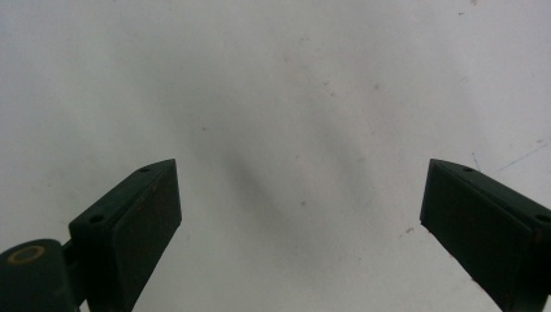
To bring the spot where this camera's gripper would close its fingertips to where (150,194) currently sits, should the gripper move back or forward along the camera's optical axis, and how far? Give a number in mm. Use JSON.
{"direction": "back", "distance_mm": 38}

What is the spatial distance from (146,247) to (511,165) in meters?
0.168

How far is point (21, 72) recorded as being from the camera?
12.2 centimetres

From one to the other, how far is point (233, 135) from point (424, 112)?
0.299 feet

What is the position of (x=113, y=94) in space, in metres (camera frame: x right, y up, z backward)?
(-0.072, 0.027, -0.125)

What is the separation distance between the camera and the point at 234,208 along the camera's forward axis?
0.137 metres

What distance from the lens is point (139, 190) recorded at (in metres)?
0.072

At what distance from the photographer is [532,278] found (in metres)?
0.061

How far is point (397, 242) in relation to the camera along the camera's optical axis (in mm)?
145

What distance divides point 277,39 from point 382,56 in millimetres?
49

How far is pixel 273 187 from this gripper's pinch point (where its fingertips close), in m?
0.027

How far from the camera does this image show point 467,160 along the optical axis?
0.457ft

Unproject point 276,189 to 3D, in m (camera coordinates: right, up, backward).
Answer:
(0.001, -0.016, -0.137)

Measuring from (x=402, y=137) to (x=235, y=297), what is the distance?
116 millimetres

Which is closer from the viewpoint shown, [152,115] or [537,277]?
[537,277]

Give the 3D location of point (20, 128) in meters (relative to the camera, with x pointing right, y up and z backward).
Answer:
(-0.114, 0.012, -0.125)

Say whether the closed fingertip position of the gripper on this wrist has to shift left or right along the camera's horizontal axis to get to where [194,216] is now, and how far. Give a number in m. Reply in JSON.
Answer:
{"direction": "left", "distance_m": 0.048}

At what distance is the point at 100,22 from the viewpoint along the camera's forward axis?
0.394ft

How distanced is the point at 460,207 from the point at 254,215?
88 mm

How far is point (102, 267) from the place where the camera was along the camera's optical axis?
0.059 m

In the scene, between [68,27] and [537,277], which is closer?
[537,277]

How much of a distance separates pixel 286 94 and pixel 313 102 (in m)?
0.013

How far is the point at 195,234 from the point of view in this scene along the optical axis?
139mm

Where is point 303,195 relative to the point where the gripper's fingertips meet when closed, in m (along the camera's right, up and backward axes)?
(0.005, -0.013, -0.026)
